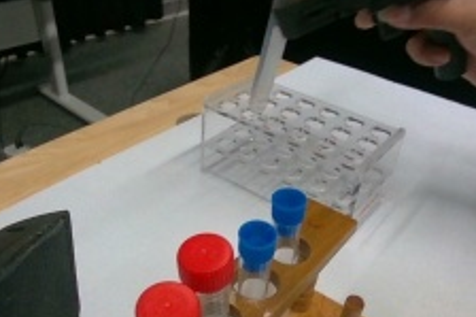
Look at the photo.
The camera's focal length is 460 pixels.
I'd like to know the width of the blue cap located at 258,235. approximately 15 millimeters
